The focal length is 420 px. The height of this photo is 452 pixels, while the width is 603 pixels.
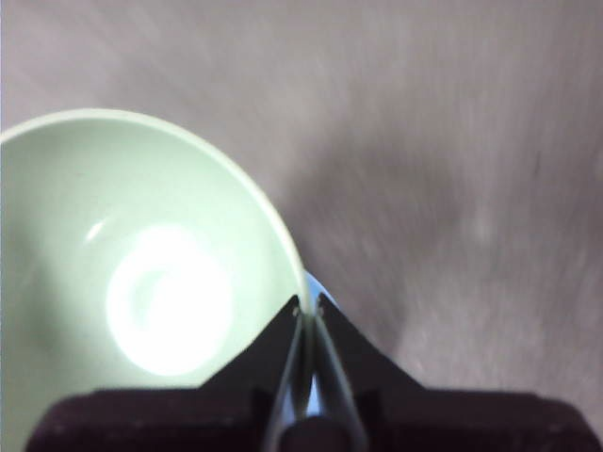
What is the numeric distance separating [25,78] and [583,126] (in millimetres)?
480

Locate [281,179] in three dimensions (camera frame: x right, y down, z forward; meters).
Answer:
(-0.021, -0.034, 0.317)

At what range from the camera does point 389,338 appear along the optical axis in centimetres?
26.6

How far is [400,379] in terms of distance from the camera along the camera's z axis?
8.3 cm

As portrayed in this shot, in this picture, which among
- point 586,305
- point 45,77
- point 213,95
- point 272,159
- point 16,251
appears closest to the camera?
point 16,251

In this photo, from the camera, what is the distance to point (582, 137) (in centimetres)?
27.8

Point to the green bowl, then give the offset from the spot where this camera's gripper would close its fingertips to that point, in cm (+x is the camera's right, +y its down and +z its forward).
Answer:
(142,283), offset (-7.2, -0.4, 5.9)

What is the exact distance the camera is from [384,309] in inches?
10.69

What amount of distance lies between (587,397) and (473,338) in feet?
0.21

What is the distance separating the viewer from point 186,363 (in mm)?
180

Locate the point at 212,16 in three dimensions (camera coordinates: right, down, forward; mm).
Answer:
(-87, -187, 383)

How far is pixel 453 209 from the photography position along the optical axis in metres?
0.28

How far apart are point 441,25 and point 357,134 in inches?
4.29

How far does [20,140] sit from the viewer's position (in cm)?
14.1

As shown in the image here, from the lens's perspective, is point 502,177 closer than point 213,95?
Yes

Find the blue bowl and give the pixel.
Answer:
(315, 283)

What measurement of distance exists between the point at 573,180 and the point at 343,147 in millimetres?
151

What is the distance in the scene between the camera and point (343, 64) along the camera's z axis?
0.34 m

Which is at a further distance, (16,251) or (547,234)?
(547,234)
